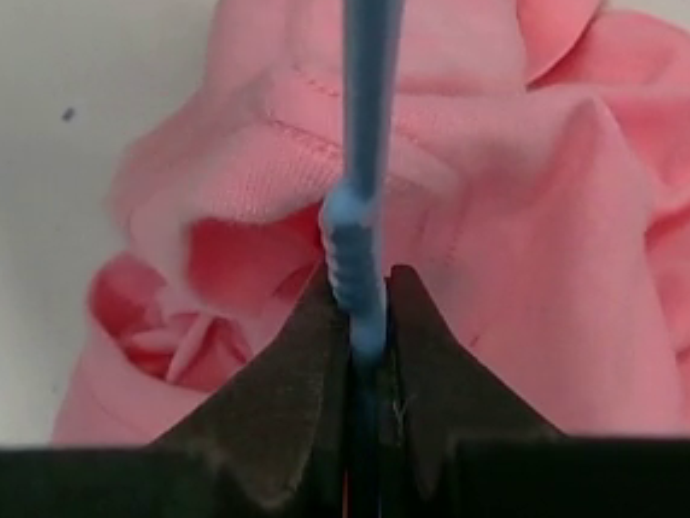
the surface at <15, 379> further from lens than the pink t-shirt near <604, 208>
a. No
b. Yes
b. Yes
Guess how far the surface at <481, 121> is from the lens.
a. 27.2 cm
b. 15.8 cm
b. 15.8 cm
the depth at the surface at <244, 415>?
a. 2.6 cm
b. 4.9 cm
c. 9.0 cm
c. 9.0 cm
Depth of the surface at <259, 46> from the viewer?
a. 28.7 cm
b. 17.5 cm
b. 17.5 cm
